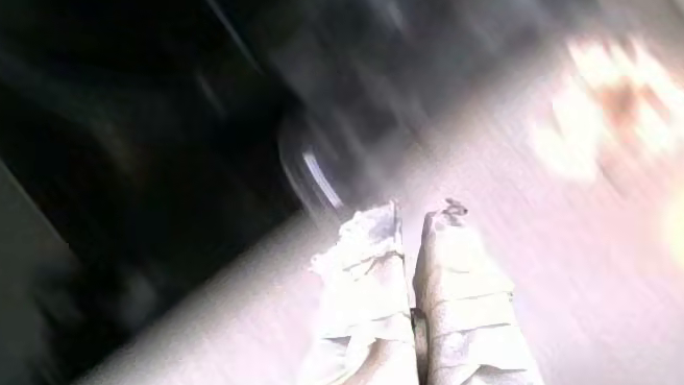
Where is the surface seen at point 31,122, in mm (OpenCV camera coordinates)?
(-121, -27, 266)

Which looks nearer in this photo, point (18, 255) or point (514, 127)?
point (18, 255)

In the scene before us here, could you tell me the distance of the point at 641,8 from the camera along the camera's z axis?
387 mm

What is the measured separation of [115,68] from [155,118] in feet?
0.083

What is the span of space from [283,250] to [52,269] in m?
0.095

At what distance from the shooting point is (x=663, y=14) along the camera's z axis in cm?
39.4

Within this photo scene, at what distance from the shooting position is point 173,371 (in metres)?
0.275

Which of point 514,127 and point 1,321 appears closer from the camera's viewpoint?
point 1,321

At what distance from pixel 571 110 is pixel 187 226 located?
0.685 feet

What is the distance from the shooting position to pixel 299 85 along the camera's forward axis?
0.313 meters

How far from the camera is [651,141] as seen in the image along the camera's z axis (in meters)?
0.367

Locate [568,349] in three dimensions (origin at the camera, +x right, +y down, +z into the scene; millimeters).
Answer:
(119, 82, 349)

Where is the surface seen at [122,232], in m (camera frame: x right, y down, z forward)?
(-0.089, 0.016, 0.274)

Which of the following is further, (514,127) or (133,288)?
(514,127)

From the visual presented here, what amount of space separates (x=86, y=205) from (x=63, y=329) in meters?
0.050

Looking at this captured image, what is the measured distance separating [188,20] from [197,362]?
14.5cm

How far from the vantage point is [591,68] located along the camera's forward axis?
36.7cm

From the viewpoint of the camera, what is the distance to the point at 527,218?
34.9 centimetres

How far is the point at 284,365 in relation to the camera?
0.966ft

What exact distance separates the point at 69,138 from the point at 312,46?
11.5 cm

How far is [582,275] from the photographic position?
357 mm
